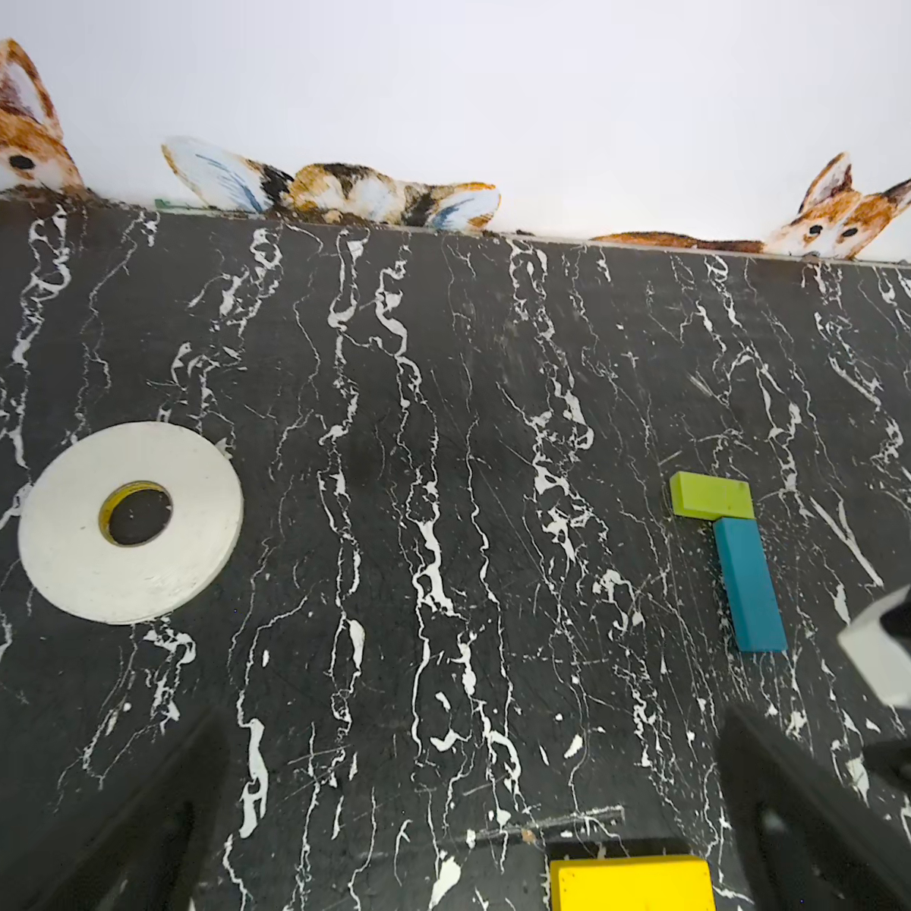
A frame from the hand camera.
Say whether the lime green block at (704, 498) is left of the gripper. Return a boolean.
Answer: False
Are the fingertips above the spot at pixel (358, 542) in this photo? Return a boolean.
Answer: False.
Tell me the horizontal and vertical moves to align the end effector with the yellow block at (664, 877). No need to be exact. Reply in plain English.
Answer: Needs 104mm right and 235mm down to point at the yellow block at (664, 877).
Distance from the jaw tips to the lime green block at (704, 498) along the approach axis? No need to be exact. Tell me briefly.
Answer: Approximately 269mm.
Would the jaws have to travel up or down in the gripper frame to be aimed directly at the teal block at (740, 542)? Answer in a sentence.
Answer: For pointing at the teal block at (740, 542), the required vertical shift in the end effector's frame is down.
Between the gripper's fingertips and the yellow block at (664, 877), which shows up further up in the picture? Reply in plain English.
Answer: The gripper's fingertips are further up in the picture.
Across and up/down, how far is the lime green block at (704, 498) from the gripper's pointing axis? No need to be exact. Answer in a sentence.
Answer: The in-plane displacement from the gripper axis to the lime green block at (704, 498) amounts to 177mm right and 122mm down.
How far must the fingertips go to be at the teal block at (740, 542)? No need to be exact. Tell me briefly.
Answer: Approximately 345mm.
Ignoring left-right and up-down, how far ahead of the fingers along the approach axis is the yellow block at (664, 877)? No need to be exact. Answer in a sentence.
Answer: I'd say 85mm.
